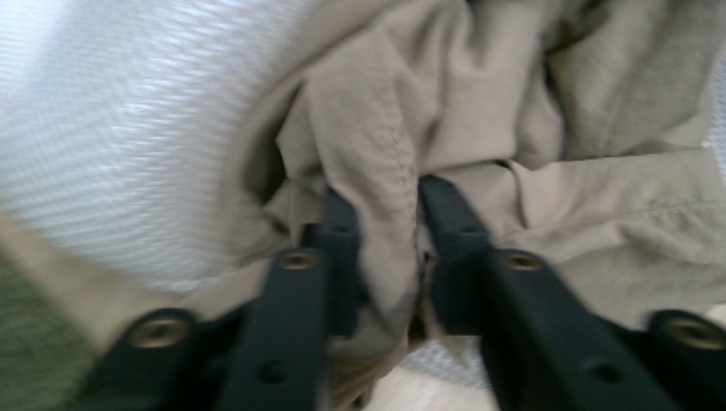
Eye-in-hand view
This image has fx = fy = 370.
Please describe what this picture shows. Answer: A black two-fingered gripper is closed around a fold of crumpled tan fabric lying on a white textured surface, with a blurred green area at the lower left.
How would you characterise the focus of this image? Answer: The image is somewhat soft, with noticeable blur on the gripper and toward the left edge.
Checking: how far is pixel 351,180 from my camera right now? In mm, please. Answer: 89
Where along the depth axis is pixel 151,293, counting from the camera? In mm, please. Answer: 143
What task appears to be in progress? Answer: The gripper appears to be grasping a piece of cloth in order to handle it.
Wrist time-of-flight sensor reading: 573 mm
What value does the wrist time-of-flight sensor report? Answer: 573 mm
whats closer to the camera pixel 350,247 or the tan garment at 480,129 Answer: pixel 350,247
